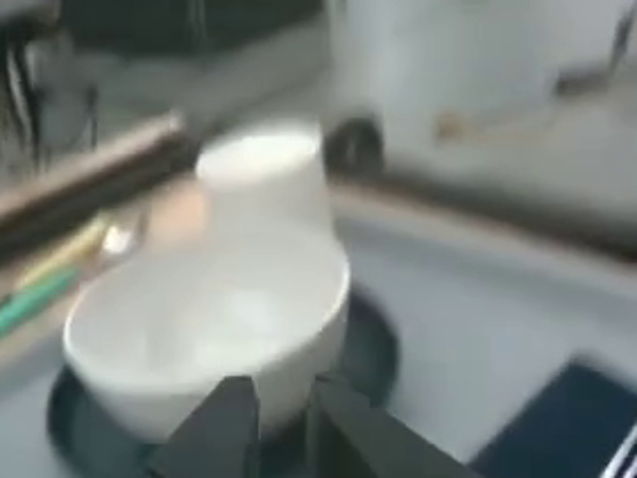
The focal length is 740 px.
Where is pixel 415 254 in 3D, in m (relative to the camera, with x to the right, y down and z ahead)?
(0.064, 0.011, 0.517)

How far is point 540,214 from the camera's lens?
526 millimetres

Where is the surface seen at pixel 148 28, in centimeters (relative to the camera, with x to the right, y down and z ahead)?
(-93.1, -114.9, 398.1)

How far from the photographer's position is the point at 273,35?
13.791 ft

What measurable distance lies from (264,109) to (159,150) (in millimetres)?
2712

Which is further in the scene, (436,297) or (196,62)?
(196,62)

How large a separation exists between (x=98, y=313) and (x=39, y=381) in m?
0.107

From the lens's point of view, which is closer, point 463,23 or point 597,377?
point 597,377

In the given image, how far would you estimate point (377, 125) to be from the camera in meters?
0.697

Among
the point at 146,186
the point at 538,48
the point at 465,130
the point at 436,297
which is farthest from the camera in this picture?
the point at 538,48

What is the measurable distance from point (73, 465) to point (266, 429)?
104mm

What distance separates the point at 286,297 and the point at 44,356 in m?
0.177

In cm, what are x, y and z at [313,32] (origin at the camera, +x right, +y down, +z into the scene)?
(-4.1, -118.9, 436.6)

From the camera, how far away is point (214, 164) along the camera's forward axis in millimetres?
501

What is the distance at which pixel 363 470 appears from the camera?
77 mm

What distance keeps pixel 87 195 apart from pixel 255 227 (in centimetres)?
32.9

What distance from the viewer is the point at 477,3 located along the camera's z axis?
4.239 m

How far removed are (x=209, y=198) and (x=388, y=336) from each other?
16.4cm

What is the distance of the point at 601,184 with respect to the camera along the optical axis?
7.997 ft

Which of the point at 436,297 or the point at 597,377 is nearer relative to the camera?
the point at 597,377

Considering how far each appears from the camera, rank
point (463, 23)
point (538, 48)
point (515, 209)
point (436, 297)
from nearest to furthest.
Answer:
point (436, 297), point (515, 209), point (538, 48), point (463, 23)

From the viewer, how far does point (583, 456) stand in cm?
34.0

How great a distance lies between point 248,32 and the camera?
4089mm
